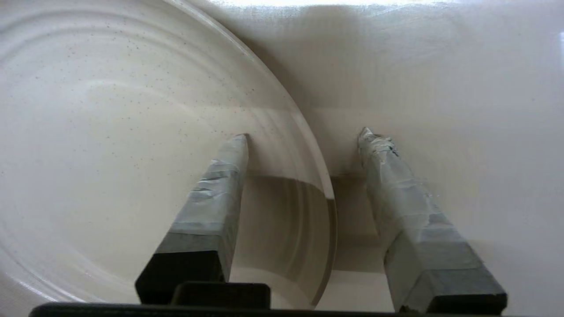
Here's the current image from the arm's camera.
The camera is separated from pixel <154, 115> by 135 millimetres.
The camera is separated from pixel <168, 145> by 137 millimetres.
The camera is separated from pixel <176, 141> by 137 millimetres.
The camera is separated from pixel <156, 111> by 135 millimetres.
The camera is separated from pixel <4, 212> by 152 millimetres.
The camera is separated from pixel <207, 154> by 135 millimetres.
